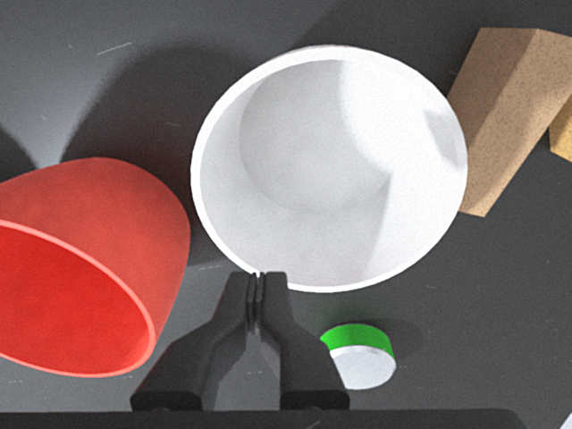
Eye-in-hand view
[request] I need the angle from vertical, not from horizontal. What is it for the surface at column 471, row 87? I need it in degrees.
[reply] 0 deg.
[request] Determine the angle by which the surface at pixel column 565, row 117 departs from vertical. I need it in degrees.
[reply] 0 deg.
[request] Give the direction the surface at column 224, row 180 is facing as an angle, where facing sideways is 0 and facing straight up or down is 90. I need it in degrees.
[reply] 4 deg.
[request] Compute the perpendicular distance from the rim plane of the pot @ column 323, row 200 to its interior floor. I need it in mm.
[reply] 76 millimetres.
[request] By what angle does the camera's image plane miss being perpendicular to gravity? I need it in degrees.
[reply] 33 deg.
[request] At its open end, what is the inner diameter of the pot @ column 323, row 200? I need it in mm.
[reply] 130 millimetres.
